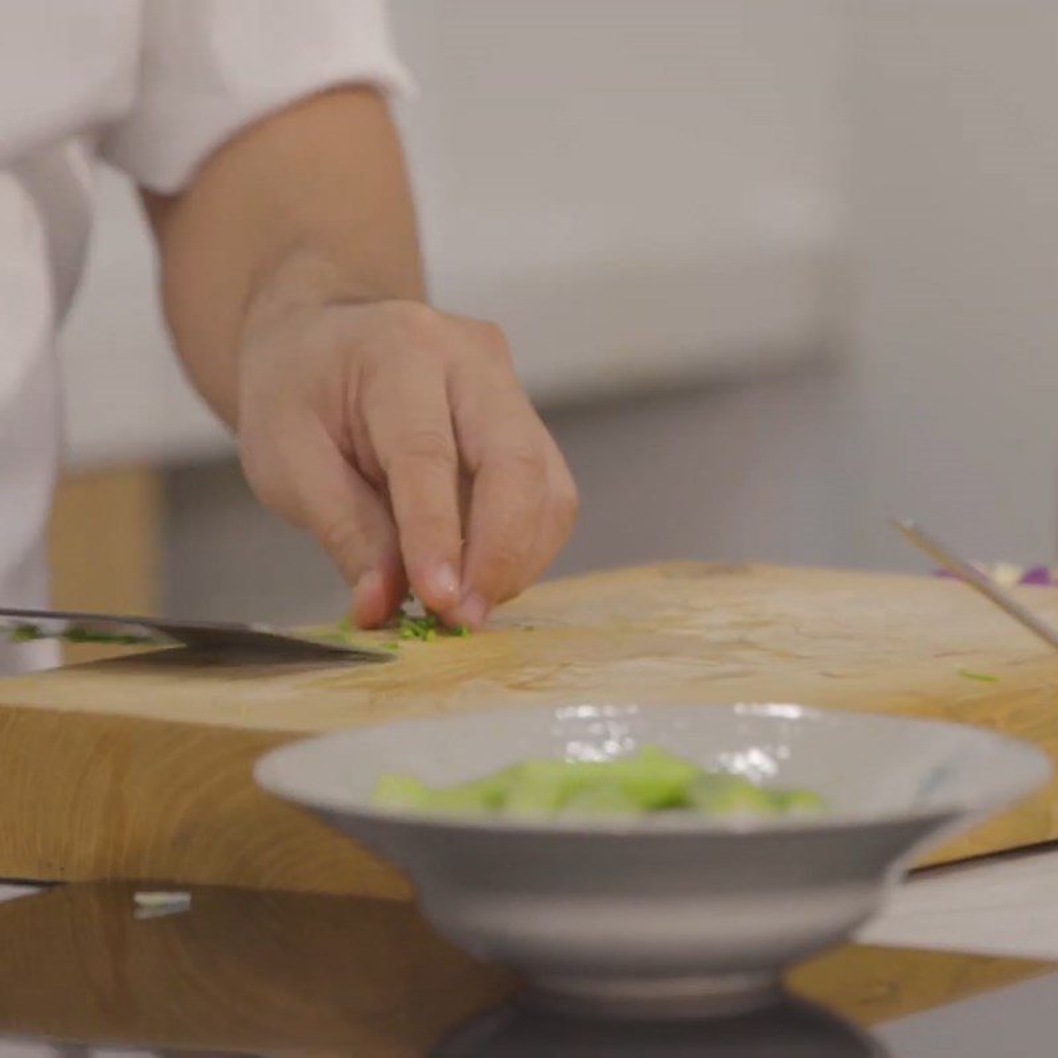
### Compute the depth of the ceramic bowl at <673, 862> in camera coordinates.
112.0 cm

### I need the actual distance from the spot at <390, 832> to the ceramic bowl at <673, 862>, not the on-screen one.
8.4 cm

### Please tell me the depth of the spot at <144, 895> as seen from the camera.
147.8 cm

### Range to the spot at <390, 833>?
113.7 cm

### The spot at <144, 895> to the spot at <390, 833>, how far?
36.1 cm

